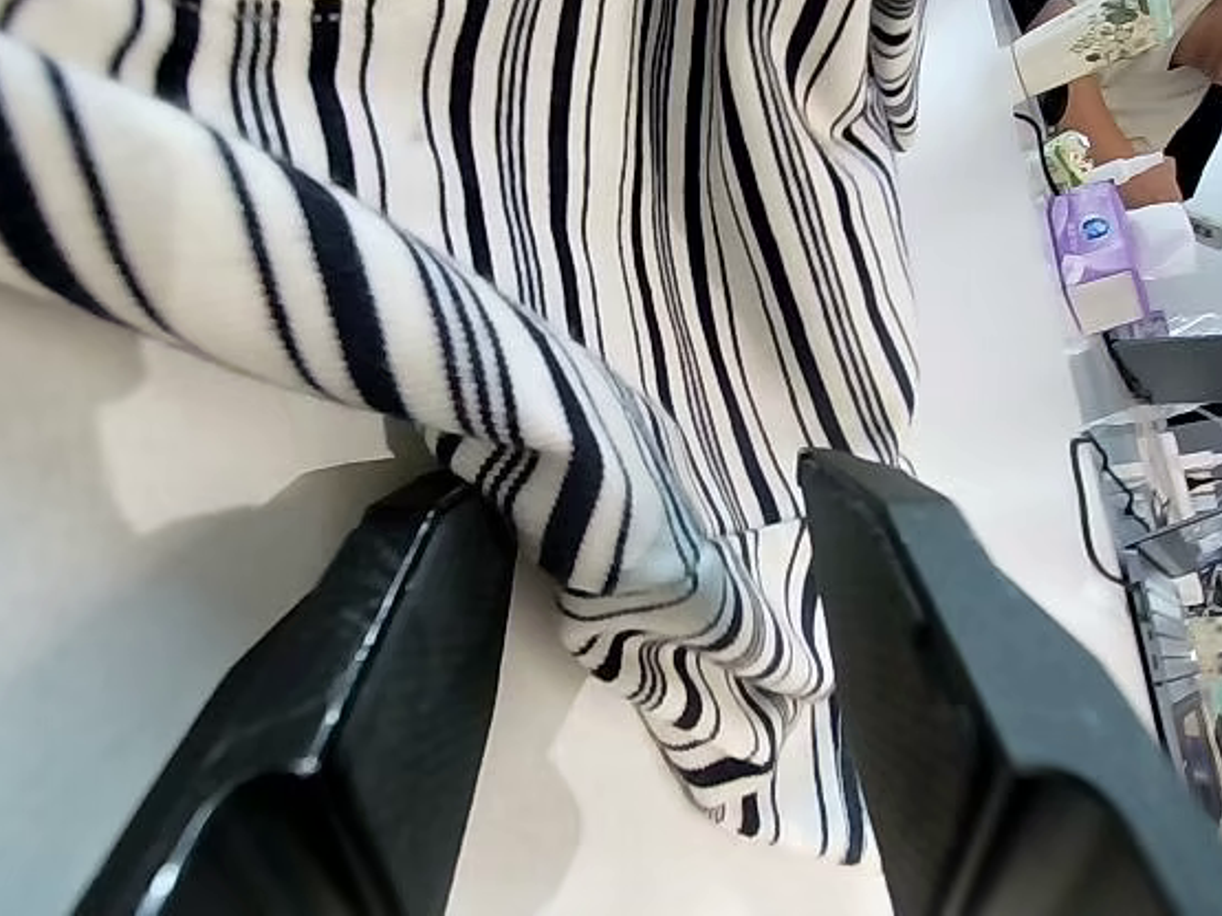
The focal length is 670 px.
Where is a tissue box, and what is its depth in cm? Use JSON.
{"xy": [1097, 260], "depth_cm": 68.5}
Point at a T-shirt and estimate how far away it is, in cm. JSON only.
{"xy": [1150, 95], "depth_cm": 116.7}
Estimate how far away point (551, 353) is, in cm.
7.8
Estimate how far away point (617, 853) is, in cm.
10.7
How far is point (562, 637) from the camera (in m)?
0.105
